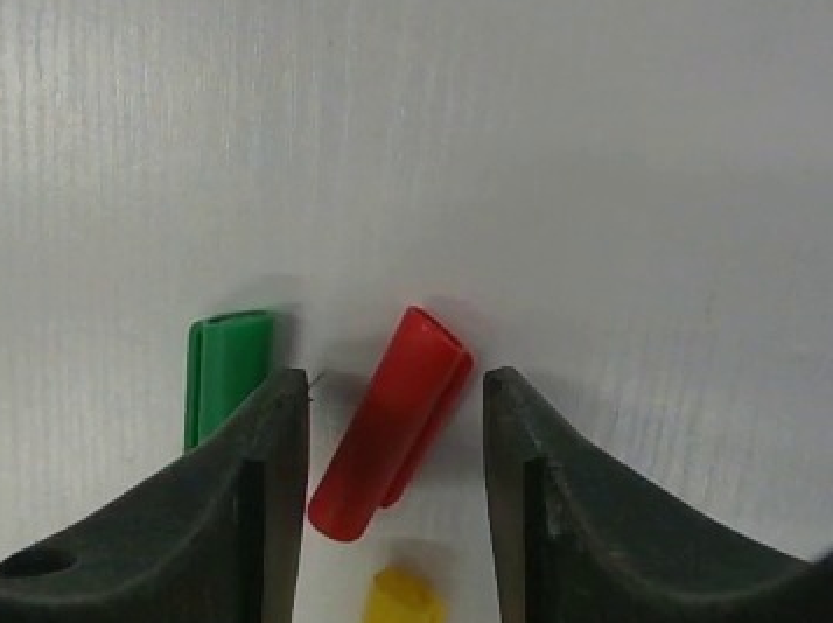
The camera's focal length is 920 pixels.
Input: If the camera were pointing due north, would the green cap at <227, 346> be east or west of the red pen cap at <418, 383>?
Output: west
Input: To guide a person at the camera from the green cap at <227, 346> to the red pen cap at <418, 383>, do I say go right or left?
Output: right
